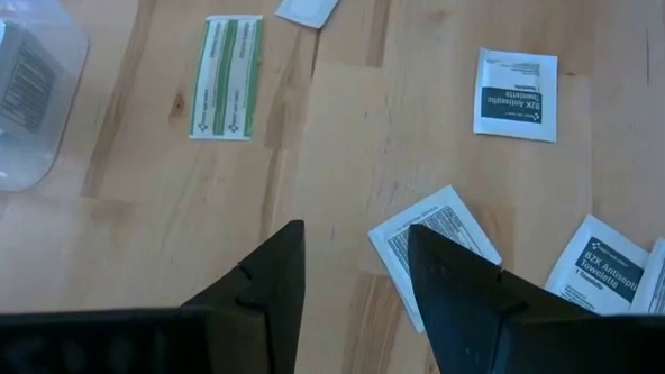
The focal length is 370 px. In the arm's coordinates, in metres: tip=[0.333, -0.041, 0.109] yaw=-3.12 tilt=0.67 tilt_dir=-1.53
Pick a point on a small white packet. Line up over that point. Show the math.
Small white packet: pixel (516, 88)
Spot straight below the gripper: (349, 266)
Offset right in the picture ≈ 0.105 m
Offset up in the picture ≈ 0.106 m
Picture right, in the arm's axes = (cos(yaw), sin(yaw)) = (cos(-3.12), sin(-3.12)) = (-1.000, -0.022)
Picture up, in the arm's axes = (-sin(yaw), cos(yaw)) = (0.022, -1.000)
Move = offset right * picture right + offset up * picture up = 0.105 * (-1.000, -0.022) + 0.106 * (0.022, -1.000) = (-0.103, -0.108) m
New position = tip + move = (0.333, -0.041) + (-0.103, -0.108) = (0.230, -0.149) m
Distance to move = sqrt((-0.103)^2 + (-0.108)^2) = 0.149 m
Lined up to begin with (within 0.02 m)? 0.149 >= 0.02, so no
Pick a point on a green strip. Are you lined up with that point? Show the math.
Green strip: pixel (258, 27)
Spot straight below the gripper: (349, 266)
Offset right in the picture ≈ -0.059 m
Offset up in the picture ≈ 0.156 m
Picture right, in the arm's axes = (cos(yaw), sin(yaw)) = (cos(-3.12), sin(-3.12)) = (-1.000, -0.022)
Picture up, in the arm's axes = (-sin(yaw), cos(yaw)) = (0.022, -1.000)
Move = offset right * picture right + offset up * picture up = -0.059 * (-1.000, -0.022) + 0.156 * (0.022, -1.000) = (0.062, -0.155) m
New position = tip + move = (0.333, -0.041) + (0.062, -0.155) = (0.395, -0.196) m
Distance to move = sqrt(0.062^2 + (-0.155)^2) = 0.167 m
Lined up (within 0.02 m)? 0.167 >= 0.02, so no
